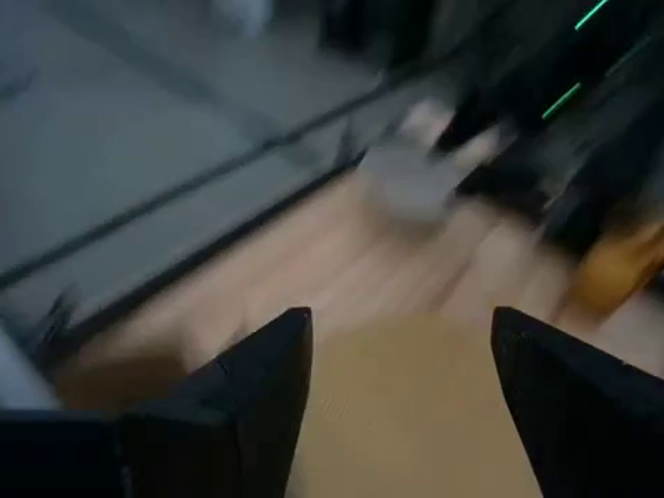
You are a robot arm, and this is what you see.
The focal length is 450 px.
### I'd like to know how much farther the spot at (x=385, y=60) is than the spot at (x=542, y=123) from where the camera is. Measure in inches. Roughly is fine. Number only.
99

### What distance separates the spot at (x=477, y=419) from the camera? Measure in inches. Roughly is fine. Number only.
19

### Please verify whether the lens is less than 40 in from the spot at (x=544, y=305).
yes

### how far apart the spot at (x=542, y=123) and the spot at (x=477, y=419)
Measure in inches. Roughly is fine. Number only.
12

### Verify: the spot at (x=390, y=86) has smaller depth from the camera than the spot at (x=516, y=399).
no

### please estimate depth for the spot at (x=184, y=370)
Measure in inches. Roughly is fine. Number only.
20

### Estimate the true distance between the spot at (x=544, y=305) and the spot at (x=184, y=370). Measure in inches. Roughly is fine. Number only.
18

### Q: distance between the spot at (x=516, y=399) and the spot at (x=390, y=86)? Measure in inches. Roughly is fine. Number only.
120

